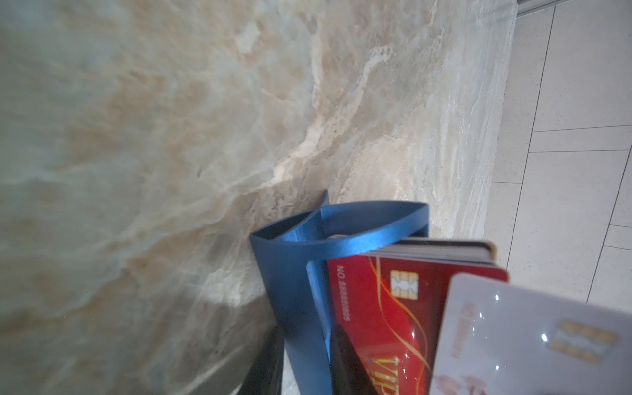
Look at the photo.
Getting the TCP in line with the red card seen at 389,320 takes 3.0 centimetres to the right and 2.0 centimetres up.
